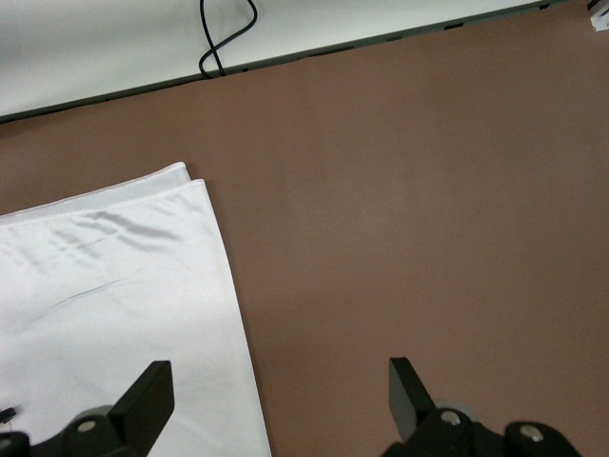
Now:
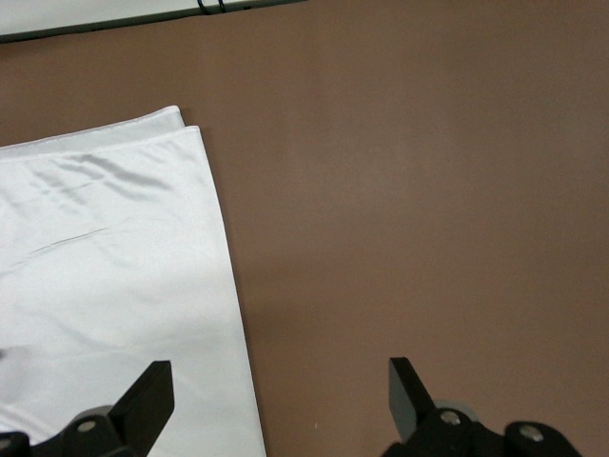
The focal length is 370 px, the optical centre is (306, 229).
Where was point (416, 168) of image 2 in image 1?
[412, 204]
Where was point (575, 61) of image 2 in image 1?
[553, 95]
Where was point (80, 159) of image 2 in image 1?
[95, 216]
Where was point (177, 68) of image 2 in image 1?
[182, 127]
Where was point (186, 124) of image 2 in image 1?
[191, 178]
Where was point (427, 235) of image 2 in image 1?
[429, 269]
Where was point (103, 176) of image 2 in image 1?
[116, 231]
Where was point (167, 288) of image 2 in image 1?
[179, 335]
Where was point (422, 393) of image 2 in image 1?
on the gripper
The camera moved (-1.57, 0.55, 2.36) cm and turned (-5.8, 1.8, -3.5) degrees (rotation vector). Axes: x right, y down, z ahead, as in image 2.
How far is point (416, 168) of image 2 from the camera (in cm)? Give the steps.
In image 1: (412, 204)
Lens distortion: small
Without the rotation = (412, 204) rotated by (5.8, -1.8, 3.5) degrees = (403, 173)
Parallax in x = 403 − 416 = -13 px
Pixels from centre = 403 − 306 = 97 px
Depth = (focal length × move right − pixels from centre × move ahead) ÷ parallax = (370 × (-1.57) − 97 × 2.36) ÷ (-13) = (-580.9 − 228.92) ÷ (-13) = -809.82 ÷ (-13) = 62.3 cm
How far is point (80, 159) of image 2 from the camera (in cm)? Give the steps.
In image 1: (95, 216)
Lens distortion: small
Without the rotation = (95, 216) rotated by (5.8, -1.8, 3.5) degrees = (79, 164)
Parallax in y = 164 − 159 = 5 px, too small to triangulate
Depth ≈ 60.1 cm
